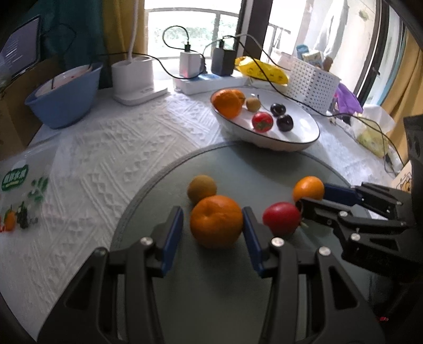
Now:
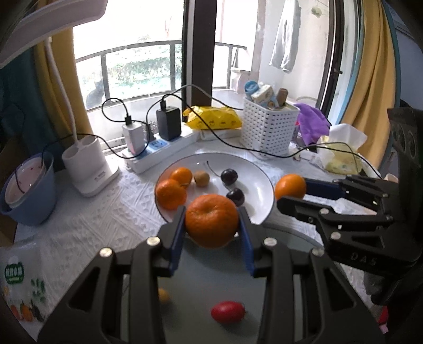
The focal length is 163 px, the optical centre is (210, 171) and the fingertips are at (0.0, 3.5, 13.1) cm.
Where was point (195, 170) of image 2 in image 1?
[247, 96]
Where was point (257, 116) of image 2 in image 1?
[305, 72]
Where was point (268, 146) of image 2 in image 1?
[311, 101]
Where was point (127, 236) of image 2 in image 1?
[171, 135]
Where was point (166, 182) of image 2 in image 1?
[224, 91]
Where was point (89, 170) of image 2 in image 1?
[137, 83]
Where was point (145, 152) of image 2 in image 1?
[197, 78]
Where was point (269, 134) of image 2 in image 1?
[314, 89]
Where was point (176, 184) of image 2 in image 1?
[235, 94]
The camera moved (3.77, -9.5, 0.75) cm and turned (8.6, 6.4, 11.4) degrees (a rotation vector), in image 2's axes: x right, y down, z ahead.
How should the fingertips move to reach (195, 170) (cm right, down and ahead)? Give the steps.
Match in image 1: (247, 96)
Lens distortion: too large to triangulate
Estimated depth ≈ 28.8 cm
Right of the camera = (x - centre x) · depth / focal length = (195 - 210) · 28.8 / 163 = -2.7 cm
Down from the camera = (y - centre y) · depth / focal length = (170 - 171) · 28.8 / 163 = -0.2 cm
Offset = (right, down, depth) - fingertips = (-2.7, -0.2, 28.8) - (0.0, 3.5, 13.1) = (-2.7, -3.7, 15.7) cm
If I closed now, would that point be between the fingertips? no
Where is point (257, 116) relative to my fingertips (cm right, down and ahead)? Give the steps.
Match in image 1: (305, 72)
Lens distortion: too large to triangulate
Estimated depth ≈ 30.0 cm
Right of the camera ≈ 9.4 cm
Down from the camera ≈ -10.9 cm
Offset = (right, down, depth) - fingertips = (9.4, -10.9, 30.0) - (0.0, 3.5, 13.1) = (9.4, -14.4, 16.9) cm
If I closed now, would that point be between the fingertips? no
